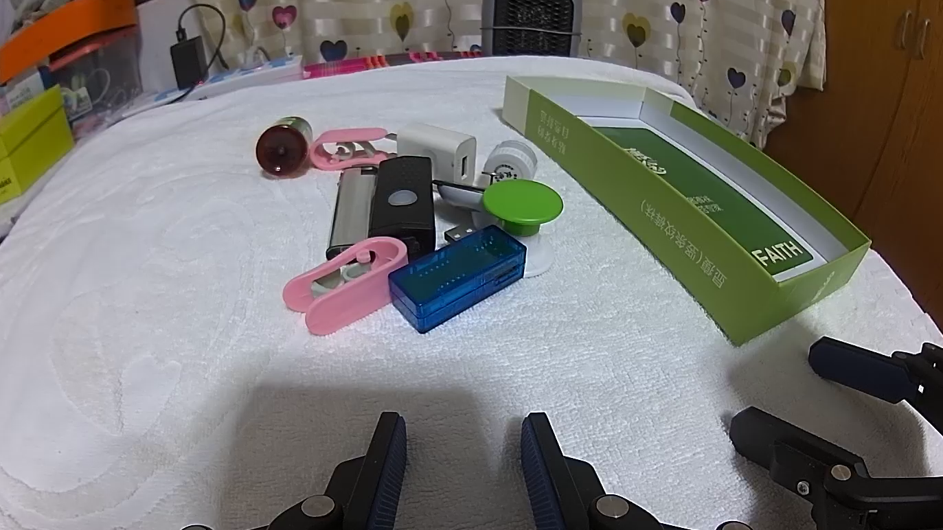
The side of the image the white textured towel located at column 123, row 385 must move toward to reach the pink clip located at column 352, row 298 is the right.
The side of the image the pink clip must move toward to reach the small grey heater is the right.
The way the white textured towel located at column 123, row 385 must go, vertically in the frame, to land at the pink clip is up.
